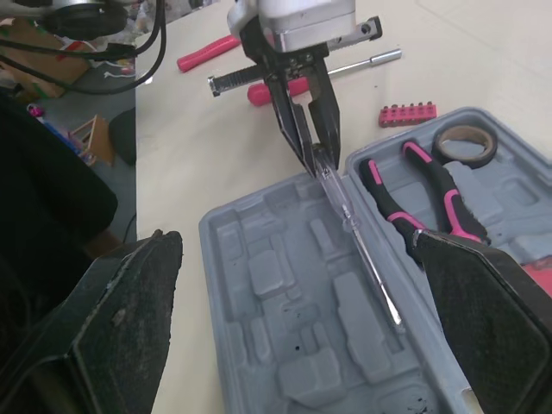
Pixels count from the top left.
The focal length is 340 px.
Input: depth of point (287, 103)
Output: 223 mm
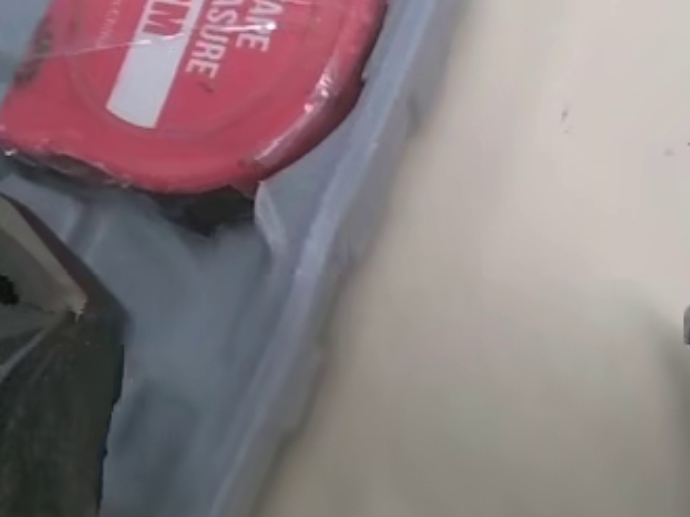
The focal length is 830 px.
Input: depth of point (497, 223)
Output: 117 mm
